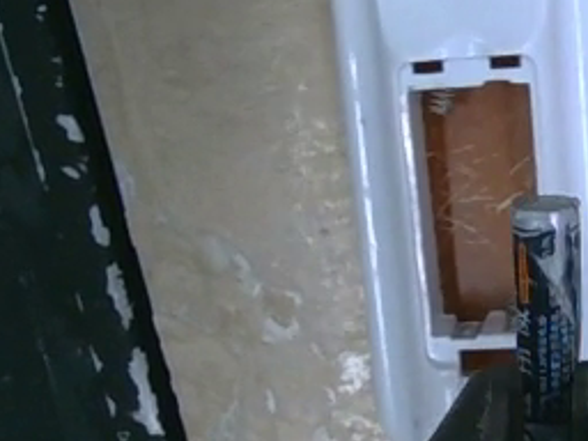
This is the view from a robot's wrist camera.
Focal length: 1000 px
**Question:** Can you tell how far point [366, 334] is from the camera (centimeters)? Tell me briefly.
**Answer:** From the lens, point [366, 334] is about 21.0 centimeters away.

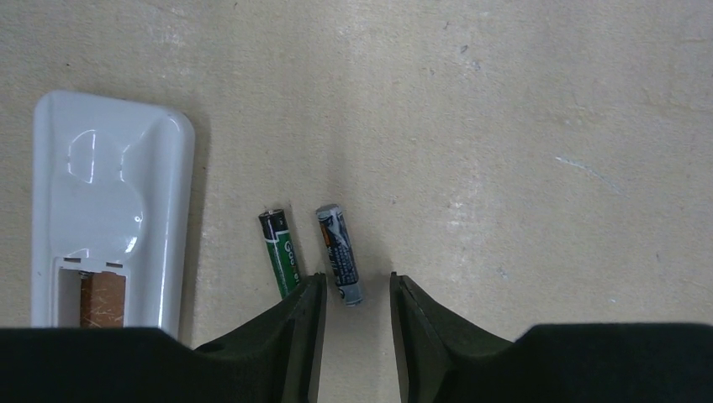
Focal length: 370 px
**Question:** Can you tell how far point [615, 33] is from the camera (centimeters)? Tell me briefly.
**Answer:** From the lens, point [615, 33] is about 14.8 centimeters away.

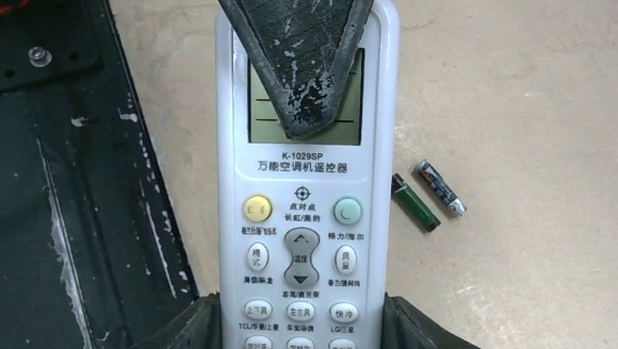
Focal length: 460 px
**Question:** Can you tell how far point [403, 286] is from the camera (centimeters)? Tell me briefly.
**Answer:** From the lens, point [403, 286] is about 28.0 centimeters away.

